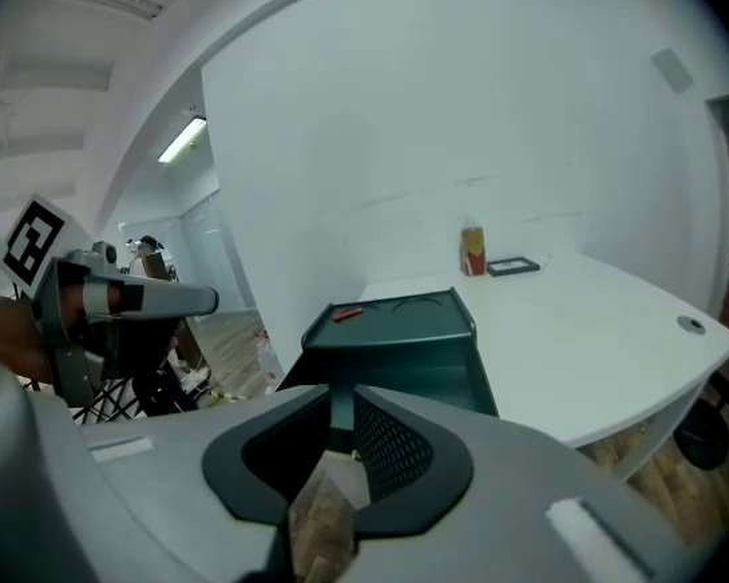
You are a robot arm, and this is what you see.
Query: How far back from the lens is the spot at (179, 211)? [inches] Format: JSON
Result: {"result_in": 118.1}
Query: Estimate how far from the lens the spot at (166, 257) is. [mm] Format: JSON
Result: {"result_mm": 2989}
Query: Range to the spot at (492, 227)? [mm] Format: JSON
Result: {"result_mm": 588}
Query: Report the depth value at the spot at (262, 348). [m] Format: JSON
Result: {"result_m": 1.069}
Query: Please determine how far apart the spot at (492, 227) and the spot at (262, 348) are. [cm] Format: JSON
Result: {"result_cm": 123.7}
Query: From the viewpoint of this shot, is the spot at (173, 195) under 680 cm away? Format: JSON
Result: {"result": true}
